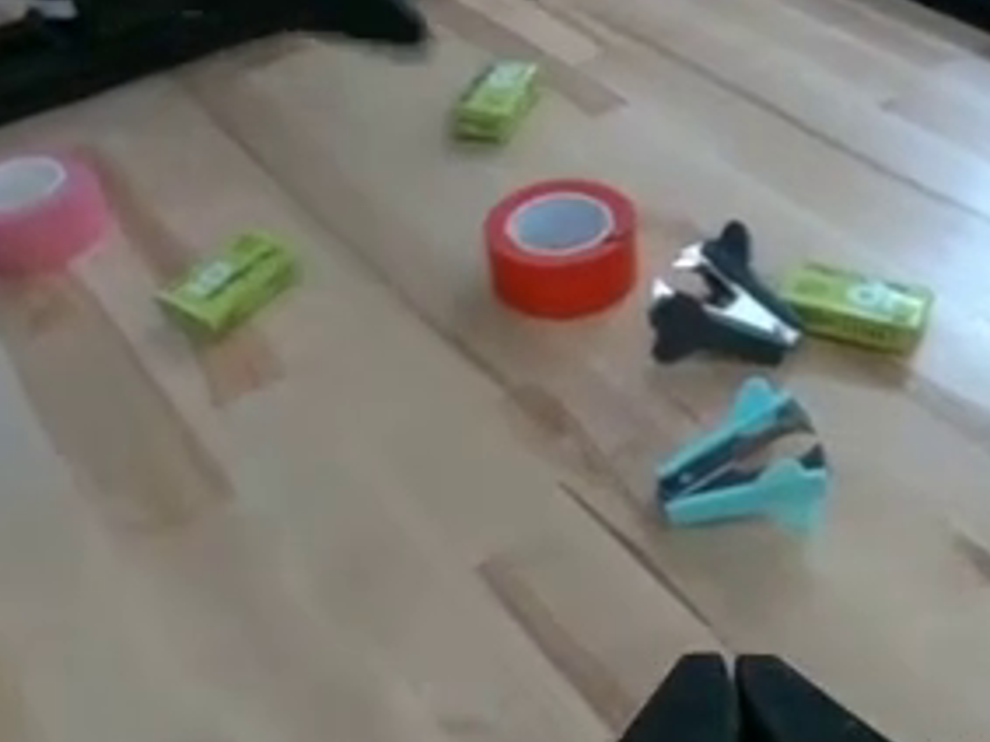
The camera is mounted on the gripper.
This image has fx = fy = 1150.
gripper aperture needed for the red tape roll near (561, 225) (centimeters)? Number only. 5.7
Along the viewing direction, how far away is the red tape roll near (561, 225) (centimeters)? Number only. 46.4
